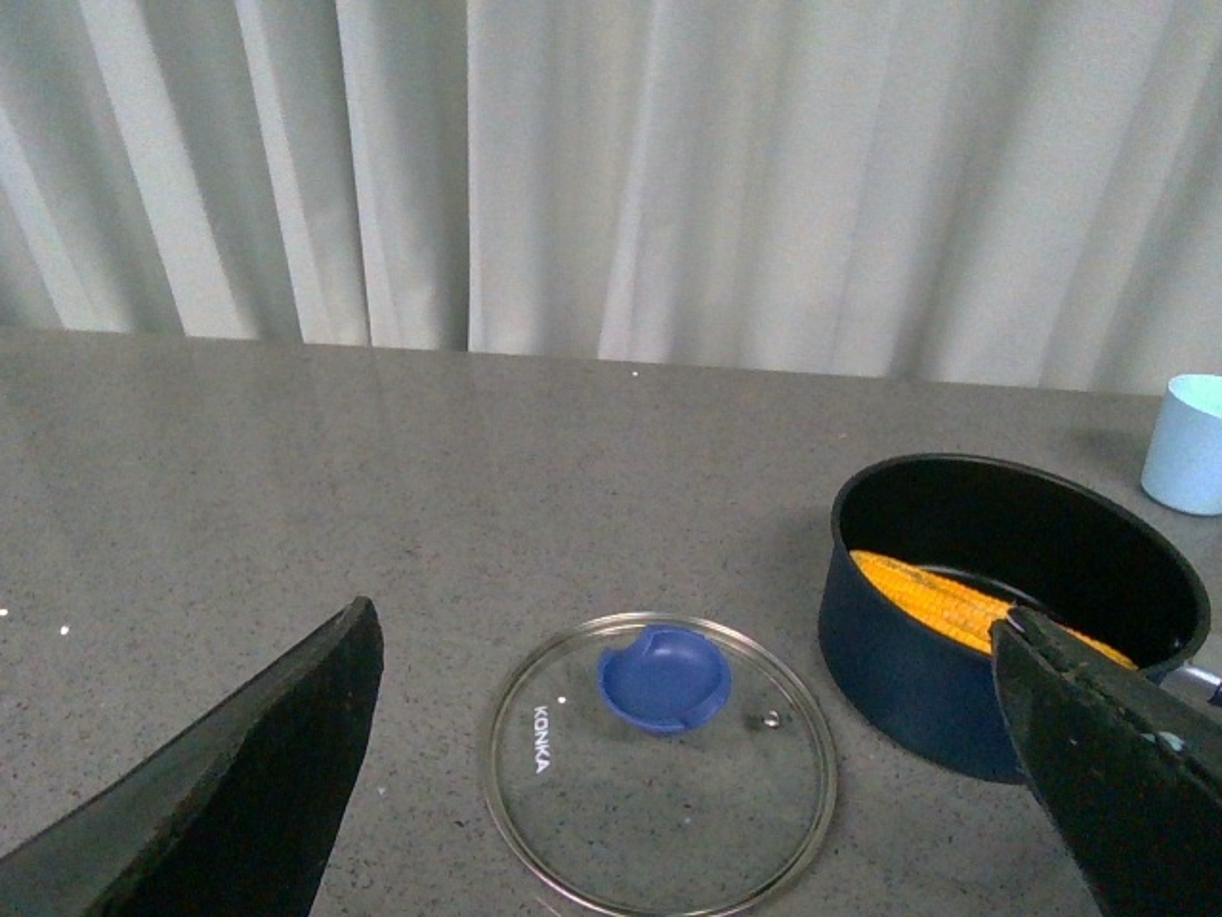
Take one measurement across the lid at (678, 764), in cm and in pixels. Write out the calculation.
Actual span ≈ 16.3 cm
Edge pixels: (484, 764), (835, 764)
Apparent span = 835 − 484 = 351 px
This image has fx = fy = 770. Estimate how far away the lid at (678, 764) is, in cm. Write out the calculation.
Distance = focal length × actual span / apparent span = 770 × 16.3 / 351 = 35.8 cm
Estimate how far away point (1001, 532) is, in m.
0.44
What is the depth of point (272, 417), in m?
0.65
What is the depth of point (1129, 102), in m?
0.57
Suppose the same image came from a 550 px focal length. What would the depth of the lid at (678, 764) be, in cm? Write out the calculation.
Distance = focal length × actual span / apparent span = 550 × 16.3 / 351 = 25.5 cm
